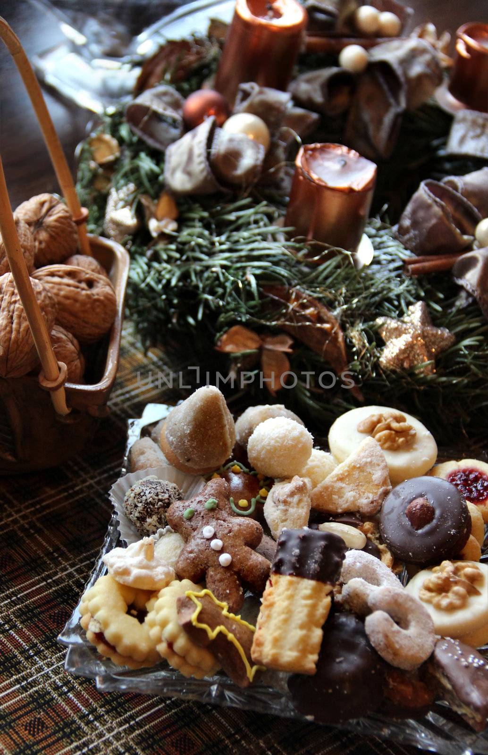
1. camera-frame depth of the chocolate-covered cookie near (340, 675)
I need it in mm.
From the viewpoint of this photo, the chocolate-covered cookie near (340, 675) is 368 mm away.
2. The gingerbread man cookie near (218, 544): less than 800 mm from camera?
yes
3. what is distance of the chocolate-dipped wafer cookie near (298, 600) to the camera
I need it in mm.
The chocolate-dipped wafer cookie near (298, 600) appears at a camera distance of 373 mm.
